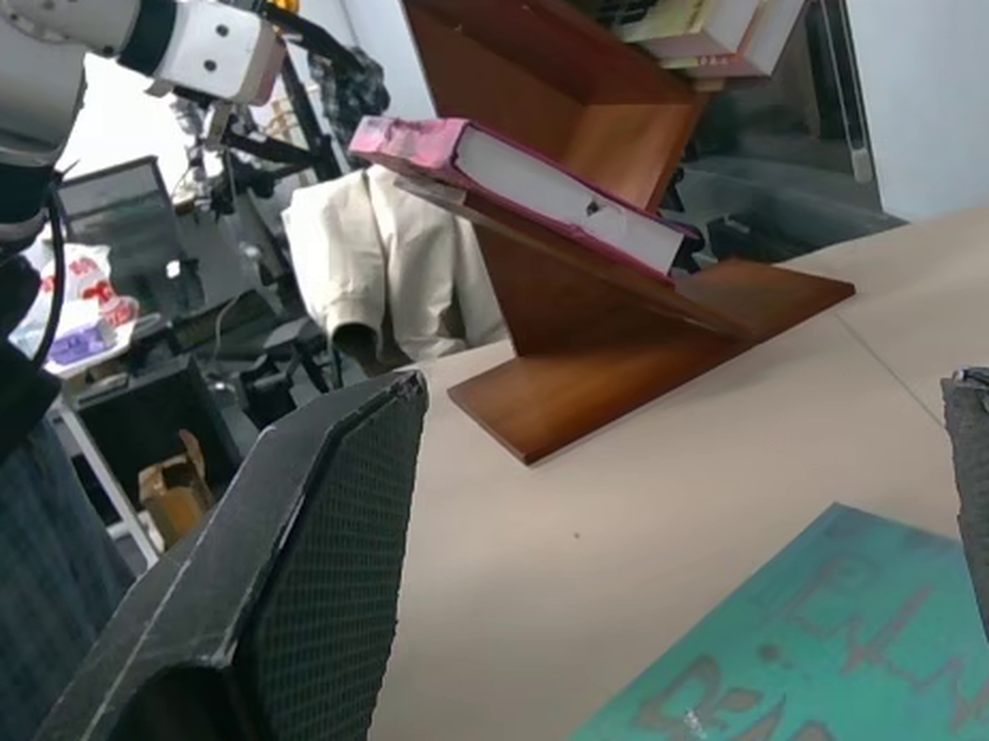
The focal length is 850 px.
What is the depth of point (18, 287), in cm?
44.0
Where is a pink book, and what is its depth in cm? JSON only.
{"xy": [460, 154], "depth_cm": 44.9}
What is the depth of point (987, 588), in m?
0.089
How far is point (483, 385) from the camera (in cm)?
70.2
